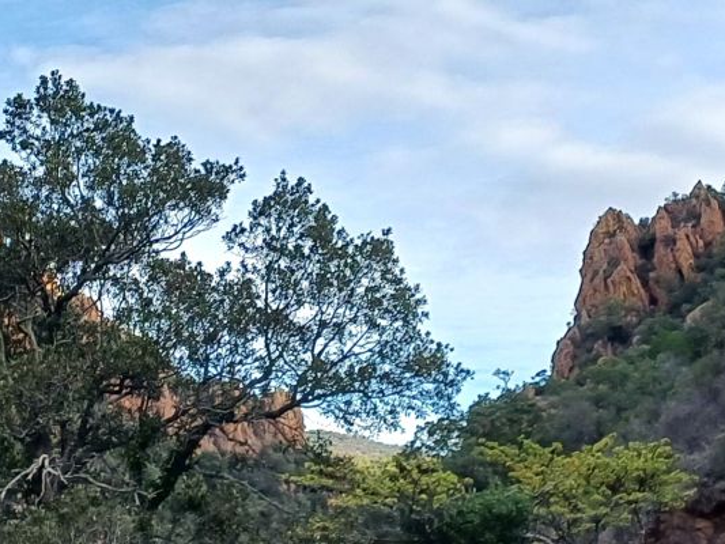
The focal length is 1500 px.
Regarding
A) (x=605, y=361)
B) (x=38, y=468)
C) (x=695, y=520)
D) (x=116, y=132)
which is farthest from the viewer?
(x=605, y=361)

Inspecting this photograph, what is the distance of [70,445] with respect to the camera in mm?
14028

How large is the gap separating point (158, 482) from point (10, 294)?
2539 millimetres

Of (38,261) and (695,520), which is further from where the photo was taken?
(695,520)

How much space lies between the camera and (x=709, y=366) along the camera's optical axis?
3706 cm

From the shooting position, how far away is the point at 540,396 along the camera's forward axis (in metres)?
60.5

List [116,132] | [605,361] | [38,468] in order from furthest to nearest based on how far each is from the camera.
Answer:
[605,361] > [116,132] > [38,468]

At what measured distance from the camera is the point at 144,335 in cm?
1460

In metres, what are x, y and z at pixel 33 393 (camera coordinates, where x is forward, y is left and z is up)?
(13.27, 2.98, -1.11)

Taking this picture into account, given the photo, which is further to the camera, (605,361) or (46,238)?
(605,361)

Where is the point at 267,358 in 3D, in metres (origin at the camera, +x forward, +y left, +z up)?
(15.03, 0.98, -0.87)

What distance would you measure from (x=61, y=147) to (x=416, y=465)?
1200 centimetres

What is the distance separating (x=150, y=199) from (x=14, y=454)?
3.20 meters

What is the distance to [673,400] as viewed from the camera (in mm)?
36017

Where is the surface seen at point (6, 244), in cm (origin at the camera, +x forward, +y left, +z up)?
(1496, 365, 29)

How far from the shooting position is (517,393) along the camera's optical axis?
1712 inches

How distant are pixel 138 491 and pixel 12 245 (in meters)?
3.00

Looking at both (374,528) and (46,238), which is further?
(374,528)

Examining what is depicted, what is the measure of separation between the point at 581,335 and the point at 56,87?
61110mm

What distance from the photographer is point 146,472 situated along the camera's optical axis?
14.4 m

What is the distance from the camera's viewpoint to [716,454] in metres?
26.1

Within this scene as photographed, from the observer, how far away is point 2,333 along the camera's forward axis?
14546 mm

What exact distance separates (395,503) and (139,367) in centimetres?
1245
